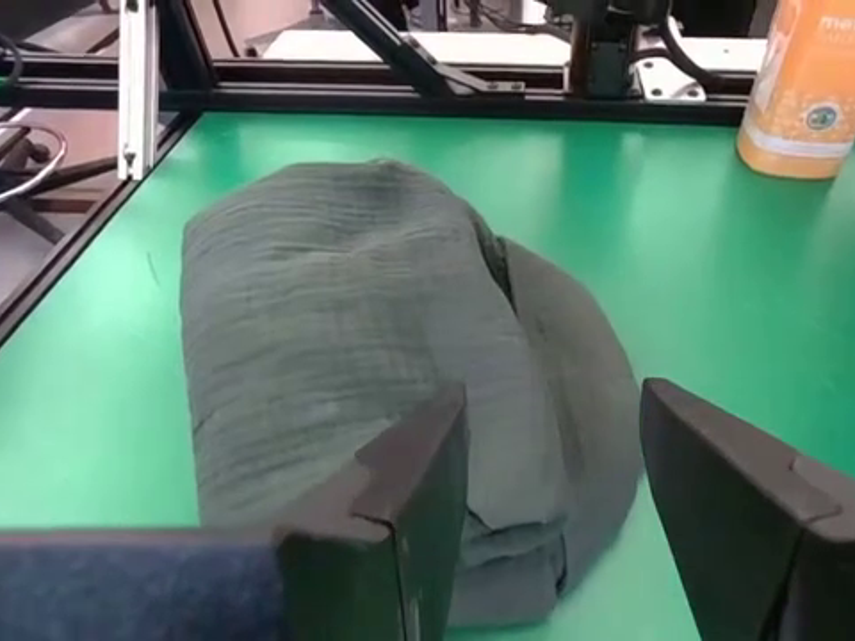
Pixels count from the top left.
Rotate the picture 90 degrees anticlockwise: which edge, bottom or top, is the orange bottle near (836, 41) now closer to? Answer: top
Which way should I slide the picture under the crop box to centre the orange bottle near (836, 41), left or right? Answer: left
